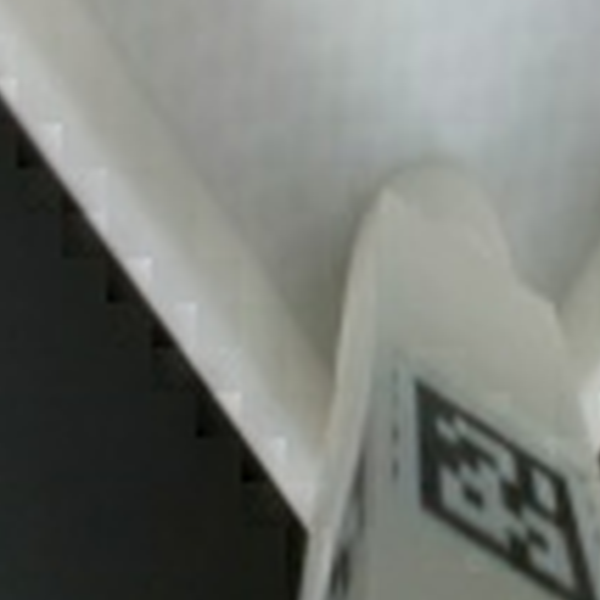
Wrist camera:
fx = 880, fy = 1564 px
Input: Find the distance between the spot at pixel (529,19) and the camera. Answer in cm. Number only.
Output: 16.4
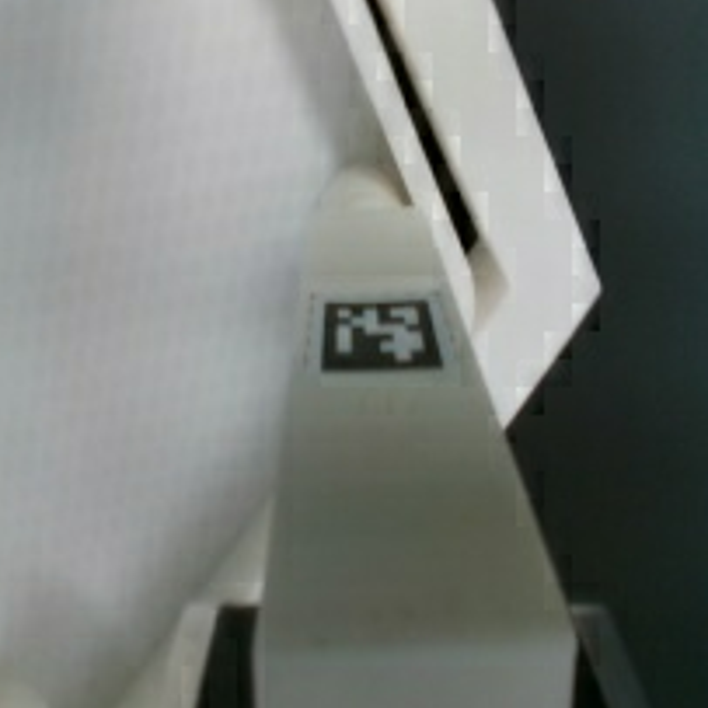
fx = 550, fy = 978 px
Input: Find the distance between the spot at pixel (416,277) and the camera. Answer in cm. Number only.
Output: 11.6
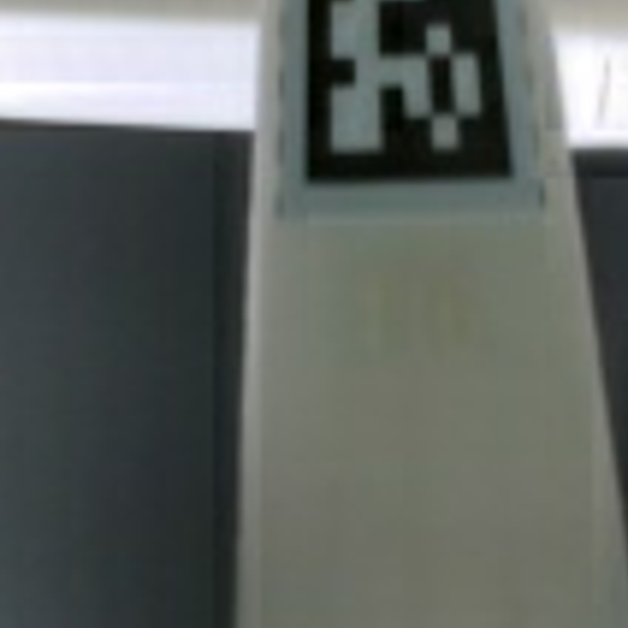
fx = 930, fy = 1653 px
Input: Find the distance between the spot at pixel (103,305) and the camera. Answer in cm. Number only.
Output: 33.4
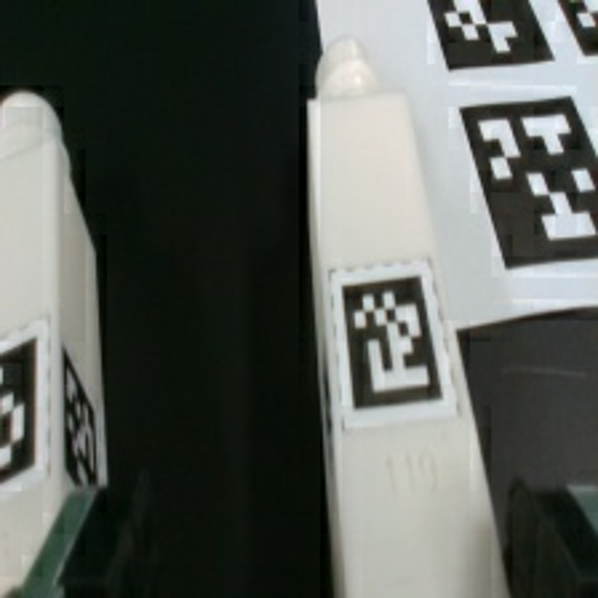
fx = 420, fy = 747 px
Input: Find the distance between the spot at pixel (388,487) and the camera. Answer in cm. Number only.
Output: 8.6
